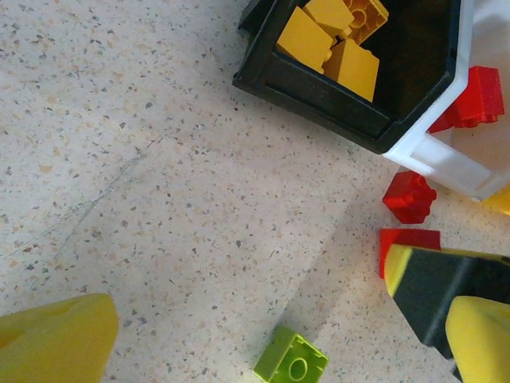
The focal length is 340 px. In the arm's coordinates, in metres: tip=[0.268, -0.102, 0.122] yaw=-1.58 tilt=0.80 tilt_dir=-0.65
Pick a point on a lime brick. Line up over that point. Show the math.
Lime brick: at (292, 364)
Spot straight below the gripper: (177, 274)
Gap right in the picture ≈ 0.063 m
Gap up in the picture ≈ -0.052 m
Picture right, in the arm's axes = (cos(yaw), sin(yaw)) = (cos(-1.58), sin(-1.58)) = (-0.009, -1.000)
Picture up, in the arm's axes = (-sin(yaw), cos(yaw)) = (1.000, -0.009)
Move = gap right × picture right + gap up × picture up = 0.063 × (-0.009, -1.000) + (-0.052) × (1.000, -0.009) = (-0.053, -0.063) m
Target = tip + move = (0.268, -0.102) + (-0.053, -0.063) = (0.215, -0.165) m
Distance to move = √((-0.053)² + (-0.063)²) = 0.082 m
Lined up before moving (within 0.02 m)? 0.082 ≥ 0.02, so no
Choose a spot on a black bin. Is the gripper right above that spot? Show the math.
Black bin: at (320, 102)
Spot straight below the gripper: (177, 274)
Gap right in the picture ≈ 0.073 m
Gap up in the picture ≈ 0.104 m
Picture right, in the arm's axes = (cos(yaw), sin(yaw)) = (cos(-1.58), sin(-1.58)) = (-0.009, -1.000)
Picture up, in the arm's axes = (-sin(yaw), cos(yaw)) = (1.000, -0.009)
Move = gap right × picture right + gap up × picture up = 0.073 × (-0.009, -1.000) + 0.104 × (1.000, -0.009) = (0.103, -0.074) m
Target = tip + move = (0.268, -0.102) + (0.103, -0.074) = (0.371, -0.176) m
Distance to move = √(0.103² + (-0.074)²) = 0.127 m
Lined up (within 0.02 m)? 0.127 ≥ 0.02, so no
